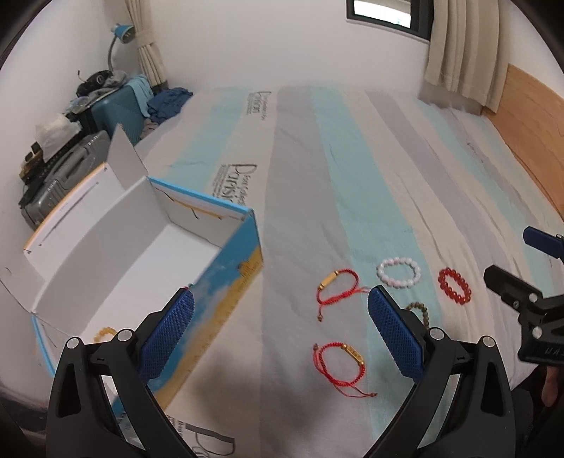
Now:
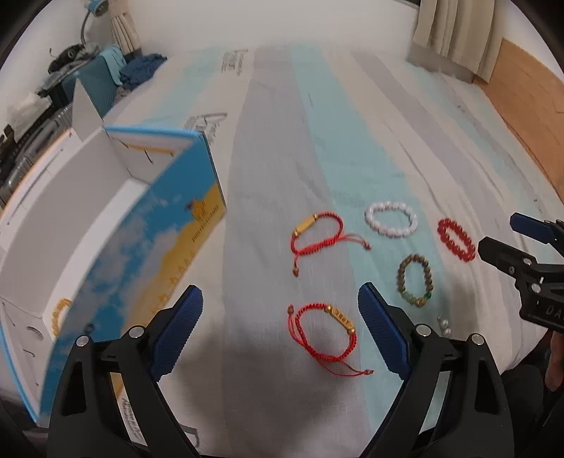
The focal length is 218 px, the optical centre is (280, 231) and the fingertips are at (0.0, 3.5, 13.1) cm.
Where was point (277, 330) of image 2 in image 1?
[305, 362]
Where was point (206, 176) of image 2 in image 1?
[252, 242]
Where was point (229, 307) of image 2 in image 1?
[267, 344]
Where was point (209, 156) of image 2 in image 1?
[255, 226]
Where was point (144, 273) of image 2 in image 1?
[203, 318]
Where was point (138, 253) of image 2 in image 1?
[202, 304]
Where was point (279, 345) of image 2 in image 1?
[306, 373]
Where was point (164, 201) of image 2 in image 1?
[223, 266]
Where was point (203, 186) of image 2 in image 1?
[249, 249]
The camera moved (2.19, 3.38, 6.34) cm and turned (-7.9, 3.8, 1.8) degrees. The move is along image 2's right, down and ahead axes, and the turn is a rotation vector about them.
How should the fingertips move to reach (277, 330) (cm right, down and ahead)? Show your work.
In image 1: (305, 362)
Lens distortion: too large to triangulate
Estimated depth ≈ 20.0 cm
Right of the camera ≈ -0.2 cm
Down from the camera ≈ 9.9 cm
From the fingertips = (right, down, depth) - fingertips = (-0.2, 9.9, 20.0) - (0.0, 3.5, 13.1) = (-0.2, 6.4, 6.9) cm
If I closed now, would that point be between the fingertips? no
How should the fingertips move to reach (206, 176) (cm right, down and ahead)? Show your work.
In image 1: (252, 242)
Lens distortion: too large to triangulate
Estimated depth ≈ 20.8 cm
Right of the camera ≈ -7.5 cm
Down from the camera ≈ -5.6 cm
From the fingertips = (right, down, depth) - fingertips = (-7.5, -5.6, 20.8) - (0.0, 3.5, 13.1) = (-7.5, -9.1, 7.7) cm
If I closed now, would that point be between the fingertips? no
